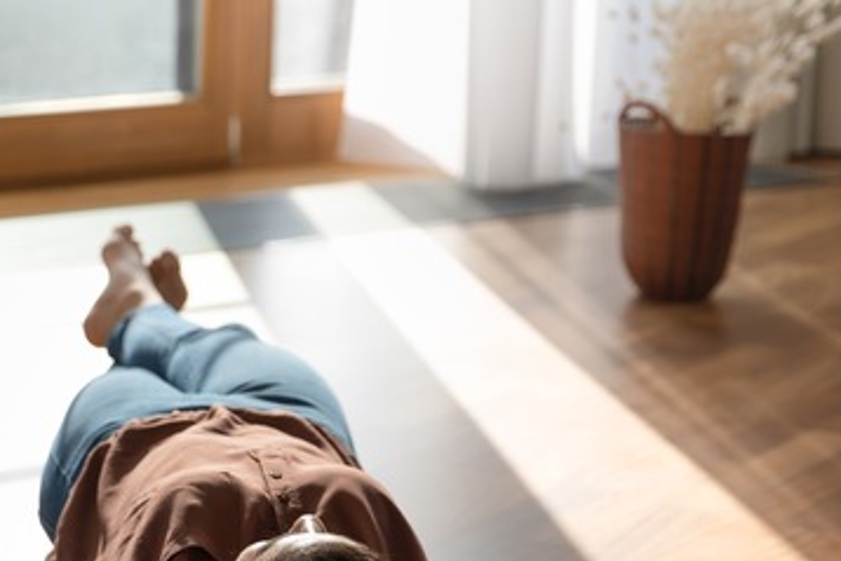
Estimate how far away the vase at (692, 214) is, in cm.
383.2
